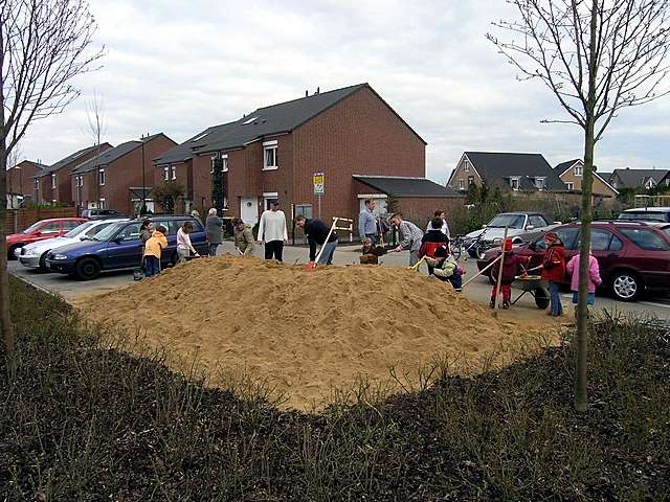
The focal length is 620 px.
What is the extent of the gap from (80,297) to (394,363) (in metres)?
8.66

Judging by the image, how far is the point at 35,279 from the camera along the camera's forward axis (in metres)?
16.6

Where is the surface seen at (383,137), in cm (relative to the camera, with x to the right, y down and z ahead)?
(307, -715, 3903)

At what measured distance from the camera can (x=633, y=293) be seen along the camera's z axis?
11328 mm

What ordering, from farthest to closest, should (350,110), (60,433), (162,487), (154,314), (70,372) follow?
(350,110), (154,314), (70,372), (60,433), (162,487)

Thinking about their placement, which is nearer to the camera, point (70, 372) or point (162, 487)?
point (162, 487)

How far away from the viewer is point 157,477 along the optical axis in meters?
3.58

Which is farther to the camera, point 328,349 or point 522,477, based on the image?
point 328,349

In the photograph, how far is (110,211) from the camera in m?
41.9

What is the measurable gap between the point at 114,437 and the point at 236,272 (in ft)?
17.6

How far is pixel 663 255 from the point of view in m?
11.0

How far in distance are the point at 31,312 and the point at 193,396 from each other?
4.29 m

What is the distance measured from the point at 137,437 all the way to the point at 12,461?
77cm

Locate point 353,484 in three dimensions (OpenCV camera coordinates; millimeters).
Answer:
(105, 1346, 3566)

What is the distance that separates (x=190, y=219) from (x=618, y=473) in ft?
53.4

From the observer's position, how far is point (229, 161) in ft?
129

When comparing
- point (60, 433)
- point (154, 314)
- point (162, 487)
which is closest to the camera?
point (162, 487)

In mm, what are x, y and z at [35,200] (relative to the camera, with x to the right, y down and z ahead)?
(-38168, -6461, 78875)

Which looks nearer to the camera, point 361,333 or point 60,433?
point 60,433

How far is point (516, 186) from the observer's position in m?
69.3

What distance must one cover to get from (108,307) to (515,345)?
656cm

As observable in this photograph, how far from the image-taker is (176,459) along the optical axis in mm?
3852

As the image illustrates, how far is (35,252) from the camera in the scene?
1836cm
